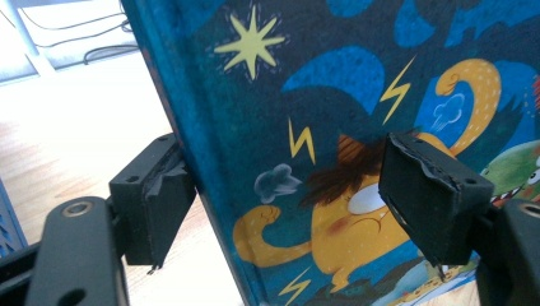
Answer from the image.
(1) What's the distance to the surface at column 273, row 134 from the camera position, in mm?
Solution: 84
(2) How far is the surface at column 307, row 291 from where the picture was taken, in mm?
Solution: 130
(3) So how much further back is the surface at column 364, row 148 than the surface at column 293, row 61, then, in mm?
Solution: 22
(4) Between the surface at column 307, row 291 and the surface at column 364, row 148, how far is it, in mm?
Solution: 76
(5) quick q: the surface at column 448, row 218 under 100 mm from the cam? Reply YES or NO.
Solution: YES
